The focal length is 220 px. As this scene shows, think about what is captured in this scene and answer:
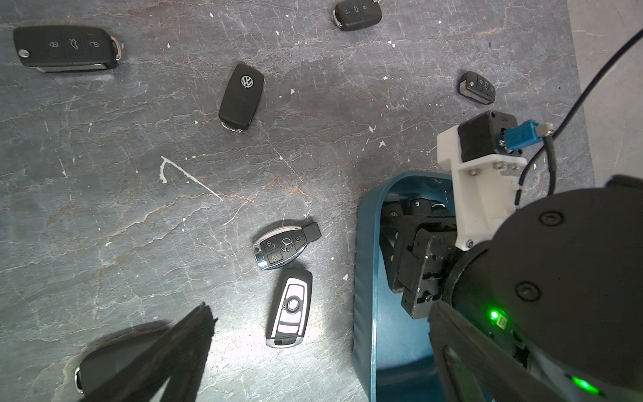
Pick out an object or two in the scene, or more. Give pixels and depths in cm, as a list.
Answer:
- floor (139, 173): 21.6 cm
- white-faced fob (290, 307): 23.1 cm

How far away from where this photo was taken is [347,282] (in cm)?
27.1

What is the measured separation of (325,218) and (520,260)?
199 mm

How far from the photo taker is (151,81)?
0.23 meters

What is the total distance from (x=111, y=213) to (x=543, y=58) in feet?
2.36

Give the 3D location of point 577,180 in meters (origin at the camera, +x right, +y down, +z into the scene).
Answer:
(0.498, -0.023, 0.434)

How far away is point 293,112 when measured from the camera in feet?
0.89

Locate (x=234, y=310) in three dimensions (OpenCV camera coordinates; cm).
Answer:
(-8.8, 11.3, 23.1)

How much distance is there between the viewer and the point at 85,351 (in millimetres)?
193

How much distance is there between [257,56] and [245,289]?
0.24 metres

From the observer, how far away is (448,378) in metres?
0.08

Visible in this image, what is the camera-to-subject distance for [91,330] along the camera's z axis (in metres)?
0.20

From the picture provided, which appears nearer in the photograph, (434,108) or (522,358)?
(522,358)

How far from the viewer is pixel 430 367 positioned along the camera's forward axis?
288 millimetres

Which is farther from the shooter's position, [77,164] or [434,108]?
[434,108]

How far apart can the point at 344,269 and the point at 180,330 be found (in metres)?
0.21

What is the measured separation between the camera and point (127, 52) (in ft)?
0.73

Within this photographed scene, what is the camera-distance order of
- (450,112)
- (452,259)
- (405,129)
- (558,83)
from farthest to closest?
1. (558,83)
2. (450,112)
3. (405,129)
4. (452,259)
